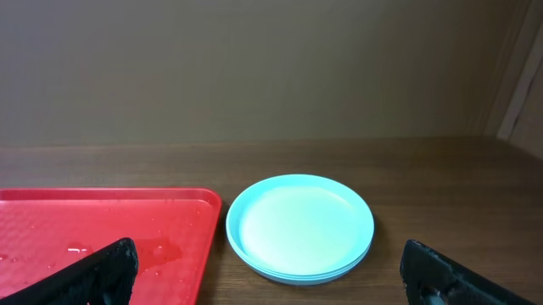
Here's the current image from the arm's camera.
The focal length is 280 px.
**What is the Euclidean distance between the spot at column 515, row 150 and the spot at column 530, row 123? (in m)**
roughly 0.062 m

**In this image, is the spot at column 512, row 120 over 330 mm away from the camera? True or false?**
true

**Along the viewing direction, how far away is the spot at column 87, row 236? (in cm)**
roughly 36.1 cm

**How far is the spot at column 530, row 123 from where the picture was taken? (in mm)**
roughly 567 mm

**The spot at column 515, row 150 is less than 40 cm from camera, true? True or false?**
false

